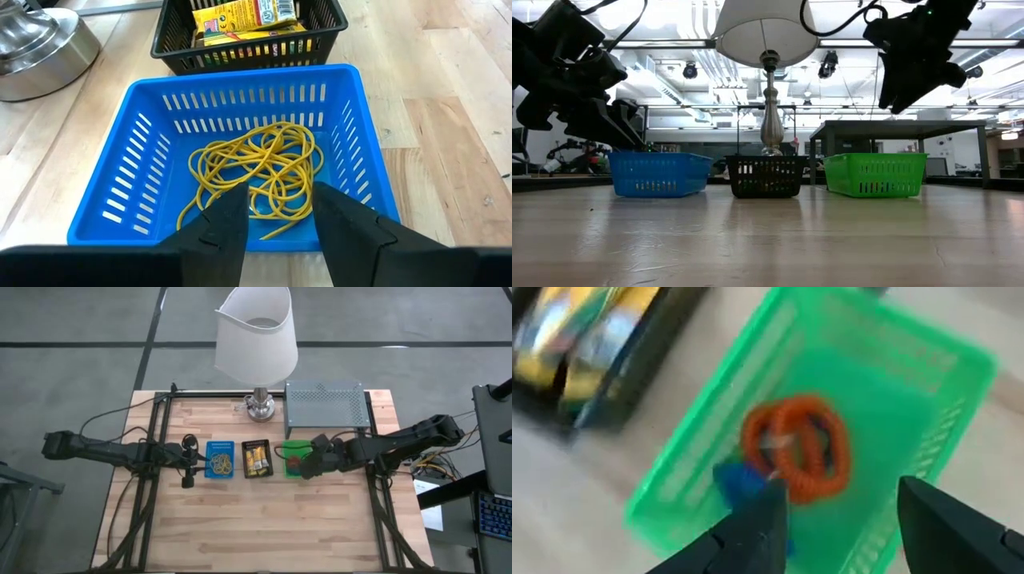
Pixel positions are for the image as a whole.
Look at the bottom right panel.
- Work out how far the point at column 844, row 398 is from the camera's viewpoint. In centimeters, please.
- The point at column 844, row 398 sits 24.4 centimeters from the camera.
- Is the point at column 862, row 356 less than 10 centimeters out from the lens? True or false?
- false
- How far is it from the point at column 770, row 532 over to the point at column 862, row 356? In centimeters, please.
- The real-world distance between the point at column 770, row 532 and the point at column 862, row 356 is approximately 17.5 centimeters.
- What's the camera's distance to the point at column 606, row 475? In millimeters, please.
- In camera coordinates, the point at column 606, row 475 has a depth of 267 millimeters.
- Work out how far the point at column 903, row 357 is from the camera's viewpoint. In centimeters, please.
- The camera sees the point at column 903, row 357 at a depth of 21.2 centimeters.
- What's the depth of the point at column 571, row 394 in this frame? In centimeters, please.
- The estimated depth of the point at column 571, row 394 from the camera is 26.4 centimeters.
